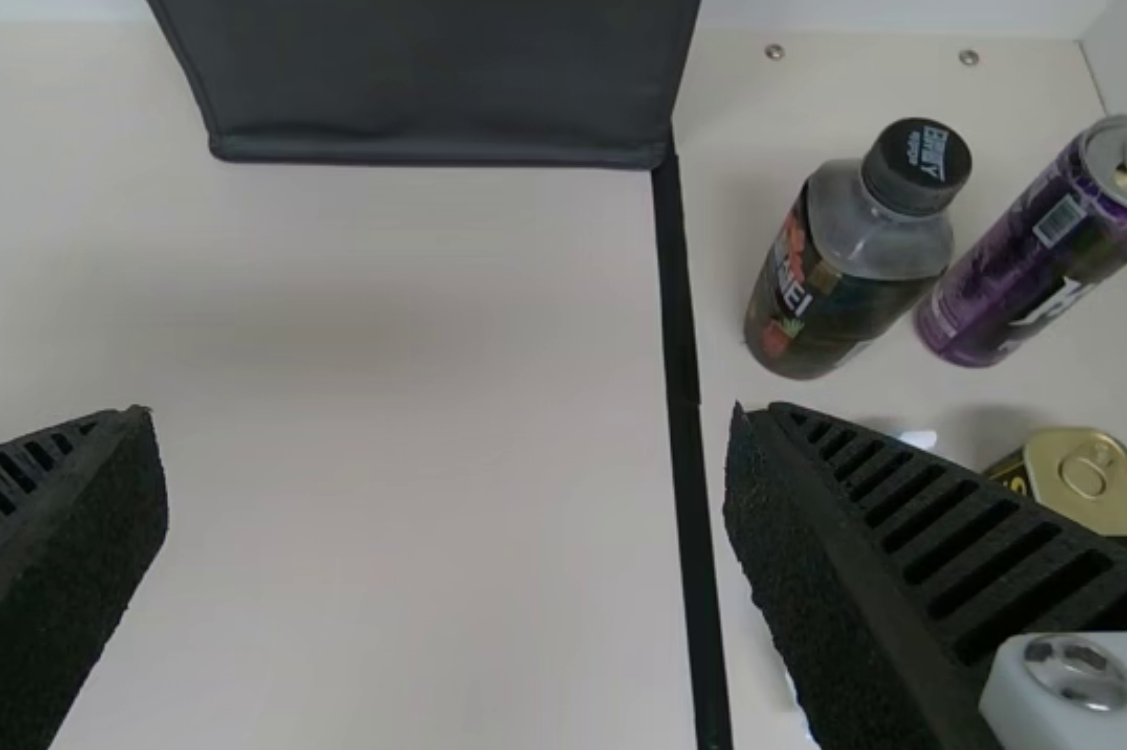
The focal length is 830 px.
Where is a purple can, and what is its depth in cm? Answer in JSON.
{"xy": [1100, 204], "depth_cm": 36.4}
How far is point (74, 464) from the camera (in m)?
0.10
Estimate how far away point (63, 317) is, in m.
0.49
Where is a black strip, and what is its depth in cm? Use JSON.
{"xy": [673, 252], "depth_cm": 52.1}
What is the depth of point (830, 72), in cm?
59.0
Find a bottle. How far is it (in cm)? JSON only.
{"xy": [864, 246], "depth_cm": 37.2}
